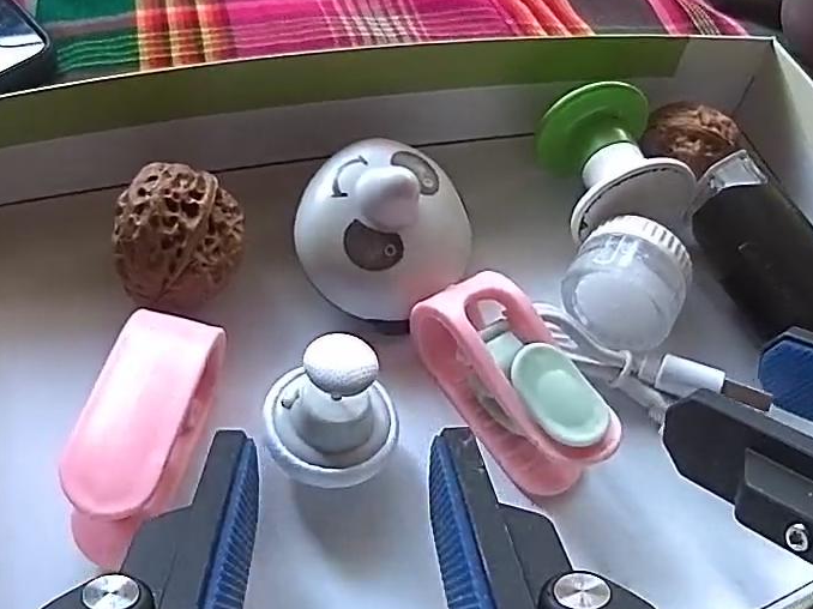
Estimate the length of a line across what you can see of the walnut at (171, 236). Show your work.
Real span: about 2.8 cm
Opposite edges: (113, 225), (243, 250)
Span in the image = sqrt((243 - 113)^2 + (250 - 225)^2) = 132 px
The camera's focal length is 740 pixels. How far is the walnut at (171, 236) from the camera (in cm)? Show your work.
Depth = focal length * real span / span in the image = 740 * 2.8 / 132 = 15.7 cm
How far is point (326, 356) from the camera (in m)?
0.124
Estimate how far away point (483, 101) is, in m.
0.191
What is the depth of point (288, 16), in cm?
23.7
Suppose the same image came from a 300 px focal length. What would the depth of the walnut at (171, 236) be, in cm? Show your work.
Depth = focal length * real span / span in the image = 300 * 2.8 / 132 = 6.4 cm
